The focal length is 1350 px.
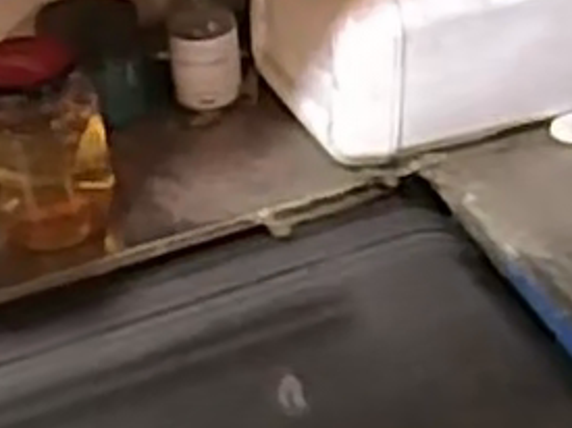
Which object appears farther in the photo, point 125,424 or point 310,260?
point 310,260

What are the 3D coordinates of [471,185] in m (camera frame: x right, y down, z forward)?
(0.121, -0.018, 0.888)

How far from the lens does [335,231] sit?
2.865 ft

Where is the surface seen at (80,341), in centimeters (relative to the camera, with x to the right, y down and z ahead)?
(-12.4, 7.7, 80.7)

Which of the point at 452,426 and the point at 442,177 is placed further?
the point at 442,177

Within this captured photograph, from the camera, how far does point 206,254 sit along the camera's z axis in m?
0.86

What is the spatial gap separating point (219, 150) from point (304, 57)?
92mm

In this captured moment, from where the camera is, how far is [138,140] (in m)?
0.98

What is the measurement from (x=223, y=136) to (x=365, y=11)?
0.579 ft

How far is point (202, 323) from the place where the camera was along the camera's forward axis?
816mm

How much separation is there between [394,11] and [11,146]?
0.820ft

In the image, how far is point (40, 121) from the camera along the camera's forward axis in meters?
0.82

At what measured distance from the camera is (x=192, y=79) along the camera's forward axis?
95.8cm

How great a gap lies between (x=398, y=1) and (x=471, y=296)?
7.32 inches

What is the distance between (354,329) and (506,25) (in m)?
0.22

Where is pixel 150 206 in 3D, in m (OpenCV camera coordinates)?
(-0.091, -0.005, 0.909)

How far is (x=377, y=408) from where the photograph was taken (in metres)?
0.75

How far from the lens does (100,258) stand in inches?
33.86

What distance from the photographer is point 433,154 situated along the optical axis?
2.977 ft

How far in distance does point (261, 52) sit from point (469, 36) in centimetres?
17.6

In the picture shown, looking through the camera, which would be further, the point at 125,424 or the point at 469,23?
the point at 469,23
